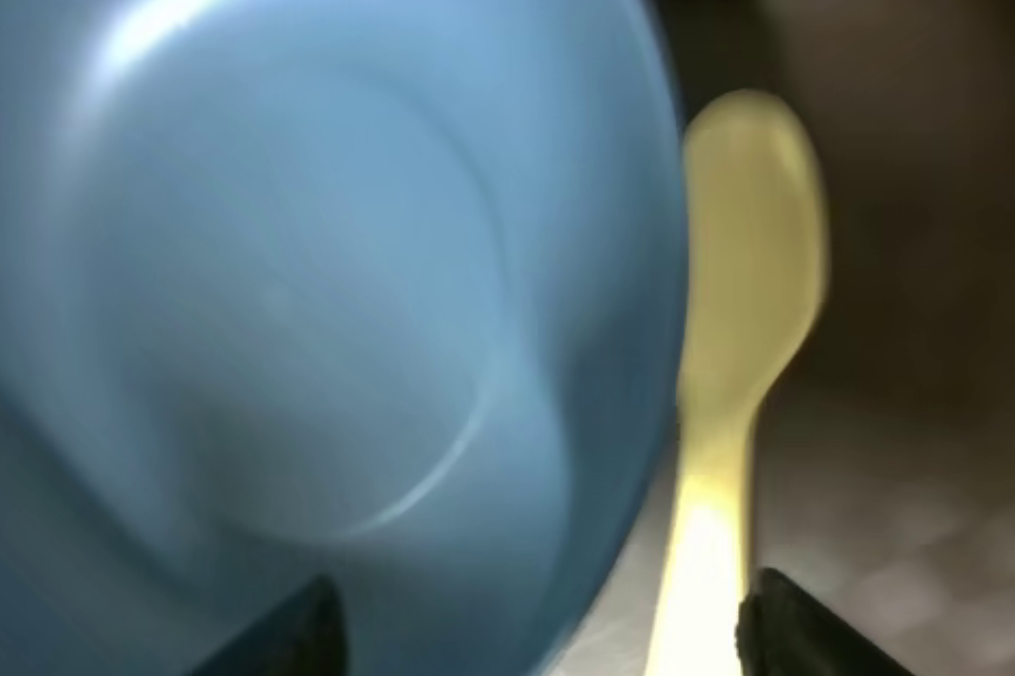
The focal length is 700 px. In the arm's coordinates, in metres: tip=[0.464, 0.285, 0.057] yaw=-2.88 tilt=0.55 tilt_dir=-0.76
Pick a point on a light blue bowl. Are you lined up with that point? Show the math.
Light blue bowl: pixel (266, 227)
Spot straight below the gripper: (549, 613)
Gap right in the picture ≈ -0.087 m
Gap up in the picture ≈ 0.074 m
Picture right, in the arm's axes = (cos(yaw), sin(yaw)) = (cos(-2.88), sin(-2.88)) = (-0.966, -0.259)
Picture up, in the arm's axes = (-sin(yaw), cos(yaw)) = (0.259, -0.966)
Move = gap right · picture right + gap up · picture up = -0.087 · (-0.966, -0.259) + 0.074 · (0.259, -0.966) = (0.103, -0.049) m
Target = tip + move = (0.464, 0.285) + (0.103, -0.049) = (0.567, 0.236) m
Length of the move = √(0.103² + (-0.049)²) = 0.114 m
Lined up (within 0.02 m)? 0.114 ≥ 0.02, so no
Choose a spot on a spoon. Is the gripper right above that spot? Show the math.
Spoon: pixel (746, 150)
Spot straight below the gripper: (549, 613)
Gap right in the picture ≈ 0.028 m
Gap up in the picture ≈ 0.080 m
Picture right, in the arm's axes = (cos(yaw), sin(yaw)) = (cos(-2.88), sin(-2.88)) = (-0.966, -0.259)
Picture up, in the arm's axes = (-sin(yaw), cos(yaw)) = (0.259, -0.966)
Move = gap right · picture right + gap up · picture up = 0.028 · (-0.966, -0.259) + 0.080 · (0.259, -0.966) = (-0.006, -0.085) m
Target = tip + move = (0.464, 0.285) + (-0.006, -0.085) = (0.458, 0.200) m
Length of the move = √((-0.006)² + (-0.085)²) = 0.085 m
Lined up (within 0.02 m)? 0.085 ≥ 0.02, so no
